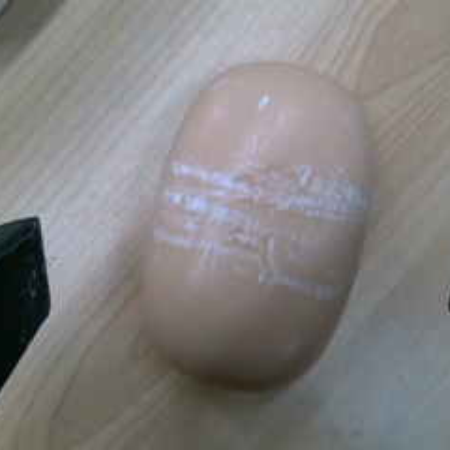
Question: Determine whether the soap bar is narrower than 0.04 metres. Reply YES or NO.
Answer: NO

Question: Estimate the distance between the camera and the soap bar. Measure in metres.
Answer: 0.104

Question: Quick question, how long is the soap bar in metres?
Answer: 0.090

